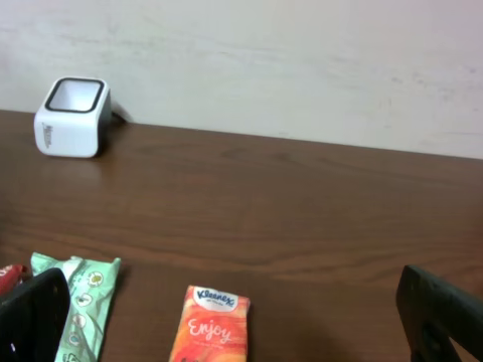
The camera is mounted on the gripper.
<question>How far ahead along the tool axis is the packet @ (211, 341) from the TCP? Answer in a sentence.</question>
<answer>To be level with the packet @ (211, 341), the gripper must still advance 79 mm.</answer>
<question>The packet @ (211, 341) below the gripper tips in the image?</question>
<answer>Yes.</answer>
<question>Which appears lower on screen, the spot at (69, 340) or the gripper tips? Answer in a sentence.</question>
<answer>In the photo, the spot at (69, 340) appears lower than the gripper tips.</answer>
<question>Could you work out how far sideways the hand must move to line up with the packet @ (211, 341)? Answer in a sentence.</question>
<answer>The side-to-side move that centers the gripper on the packet @ (211, 341) is 11 mm to the left.</answer>
